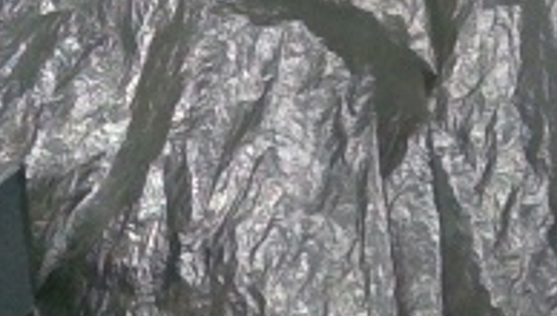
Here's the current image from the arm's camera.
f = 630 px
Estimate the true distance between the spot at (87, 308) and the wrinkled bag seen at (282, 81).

5.0 centimetres

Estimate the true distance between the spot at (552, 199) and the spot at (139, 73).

7.4 centimetres

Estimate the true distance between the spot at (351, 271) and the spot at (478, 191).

2.6 centimetres

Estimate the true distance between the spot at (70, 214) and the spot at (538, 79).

8.5 centimetres

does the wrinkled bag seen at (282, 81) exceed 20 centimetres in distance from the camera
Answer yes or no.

No

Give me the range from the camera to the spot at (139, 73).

11.1 centimetres

